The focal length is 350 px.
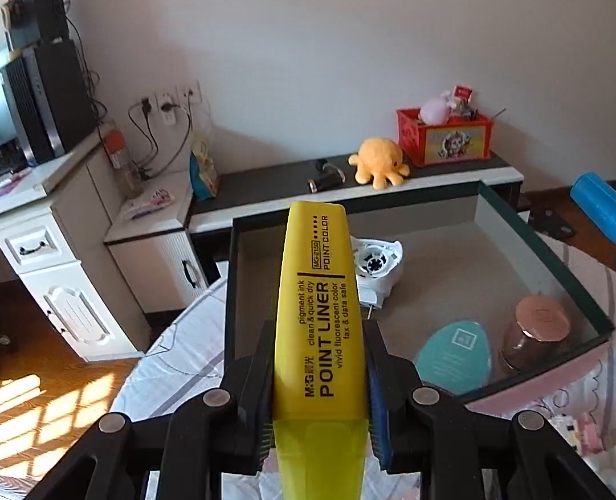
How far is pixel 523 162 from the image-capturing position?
1.46 meters

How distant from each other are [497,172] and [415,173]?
0.32 m

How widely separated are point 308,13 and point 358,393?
126.0 centimetres

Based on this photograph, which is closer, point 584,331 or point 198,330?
point 584,331

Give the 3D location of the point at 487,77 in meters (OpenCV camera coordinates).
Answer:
(0.750, -0.720, 1.204)

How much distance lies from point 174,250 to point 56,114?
23.04 inches

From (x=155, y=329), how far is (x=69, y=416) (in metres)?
0.50

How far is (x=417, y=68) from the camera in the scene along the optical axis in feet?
3.83

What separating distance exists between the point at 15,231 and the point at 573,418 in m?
1.19

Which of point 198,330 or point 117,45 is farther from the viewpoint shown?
point 117,45

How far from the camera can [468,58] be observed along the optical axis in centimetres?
115.3

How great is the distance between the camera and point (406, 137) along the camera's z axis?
124.9 centimetres

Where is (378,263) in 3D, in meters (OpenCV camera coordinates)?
(0.060, 0.011, 0.294)

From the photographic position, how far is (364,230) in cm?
37.2

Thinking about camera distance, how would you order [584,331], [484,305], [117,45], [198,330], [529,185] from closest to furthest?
[584,331]
[484,305]
[198,330]
[117,45]
[529,185]

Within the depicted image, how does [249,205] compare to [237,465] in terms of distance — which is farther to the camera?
[249,205]

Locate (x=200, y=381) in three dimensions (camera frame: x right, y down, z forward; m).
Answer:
(-0.088, 0.107, 0.263)

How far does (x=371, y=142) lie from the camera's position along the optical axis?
42.39 inches

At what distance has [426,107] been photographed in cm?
114.9

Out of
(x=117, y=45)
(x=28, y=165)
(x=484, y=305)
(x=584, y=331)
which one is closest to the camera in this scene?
(x=584, y=331)

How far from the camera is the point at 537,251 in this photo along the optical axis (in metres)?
0.27

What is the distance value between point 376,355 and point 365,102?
1.29 metres

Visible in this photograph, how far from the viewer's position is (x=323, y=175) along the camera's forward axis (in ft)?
3.63
